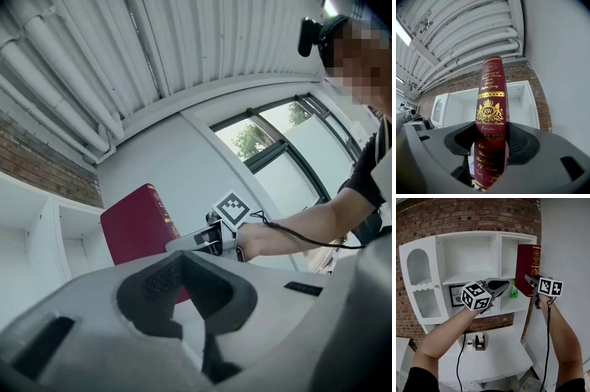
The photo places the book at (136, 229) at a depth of 23.4cm.
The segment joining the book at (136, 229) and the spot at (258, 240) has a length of 25.6cm.
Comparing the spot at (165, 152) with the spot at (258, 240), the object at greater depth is the spot at (165, 152).
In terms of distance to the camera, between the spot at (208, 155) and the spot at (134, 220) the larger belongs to the spot at (208, 155).
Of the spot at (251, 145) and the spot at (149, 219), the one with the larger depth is the spot at (251, 145).
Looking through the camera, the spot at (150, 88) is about 83.2cm away.
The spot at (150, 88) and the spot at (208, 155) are 91.5cm apart.
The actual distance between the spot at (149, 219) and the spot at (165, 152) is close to 82.2cm.
